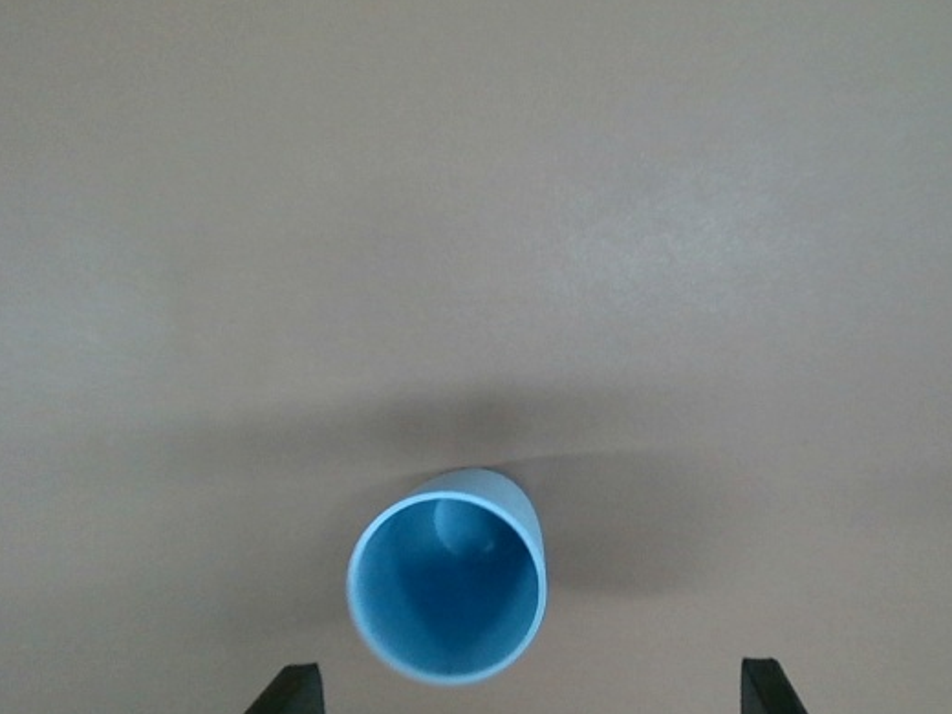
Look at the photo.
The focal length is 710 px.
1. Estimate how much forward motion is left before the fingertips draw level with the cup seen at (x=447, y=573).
19.5 centimeters.
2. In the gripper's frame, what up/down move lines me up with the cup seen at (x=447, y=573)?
Down by 4.4 centimeters.
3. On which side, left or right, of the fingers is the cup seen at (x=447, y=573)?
Left.
